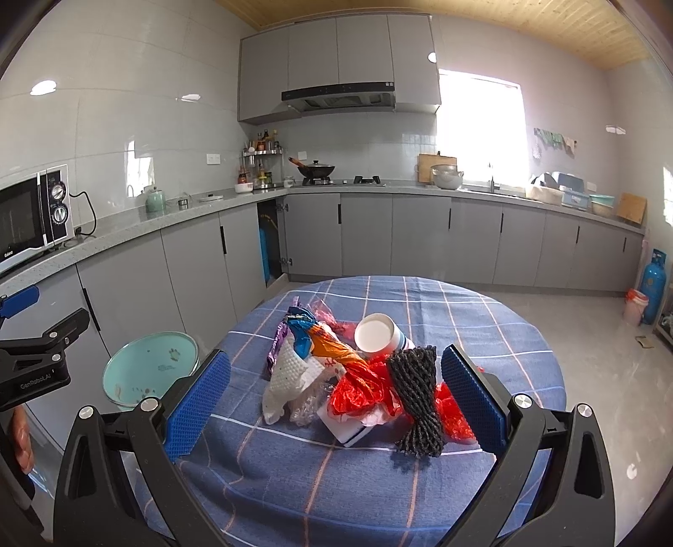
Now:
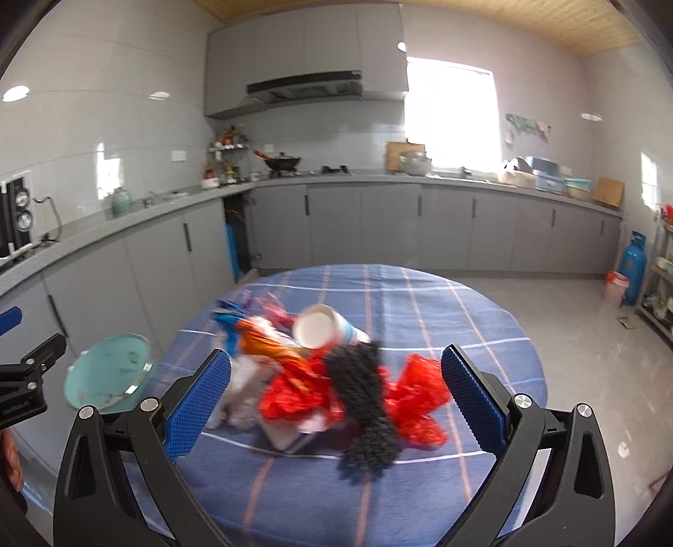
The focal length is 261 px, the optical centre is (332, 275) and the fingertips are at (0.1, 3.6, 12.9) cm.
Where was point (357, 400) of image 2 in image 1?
[414, 397]
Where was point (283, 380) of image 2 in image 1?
[349, 379]
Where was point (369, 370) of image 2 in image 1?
[427, 371]
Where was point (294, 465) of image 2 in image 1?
[351, 456]
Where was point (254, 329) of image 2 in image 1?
[325, 334]
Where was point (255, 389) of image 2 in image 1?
[317, 388]
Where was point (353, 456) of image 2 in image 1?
[406, 447]
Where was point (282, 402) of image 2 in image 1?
[350, 398]
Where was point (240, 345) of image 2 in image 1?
[311, 347]
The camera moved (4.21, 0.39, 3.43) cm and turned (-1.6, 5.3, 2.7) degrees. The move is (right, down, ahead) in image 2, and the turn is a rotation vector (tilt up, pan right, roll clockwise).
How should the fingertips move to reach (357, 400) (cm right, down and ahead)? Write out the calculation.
Match in image 1: (414, 397)
Lens distortion: too large to triangulate
Estimated depth ≈ 19.2 cm
Right of the camera ≈ 2.0 cm
Down from the camera ≈ 10.0 cm
From the fingertips = (right, down, depth) - fingertips = (2.0, 10.0, 19.2) - (0.1, 3.6, 12.9) = (1.9, 6.4, 6.3) cm
Is that point where the fingertips would close? no
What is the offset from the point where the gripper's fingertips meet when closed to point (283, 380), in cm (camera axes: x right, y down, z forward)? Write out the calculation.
Match in image 1: (349, 379)
Lens distortion: too large to triangulate
Estimated depth ≈ 22.0 cm
Right of the camera ≈ -4.5 cm
Down from the camera ≈ 9.5 cm
From the fingertips = (right, down, depth) - fingertips = (-4.5, 9.5, 22.0) - (0.1, 3.6, 12.9) = (-4.6, 5.9, 9.1) cm
Is that point where the fingertips would close? no
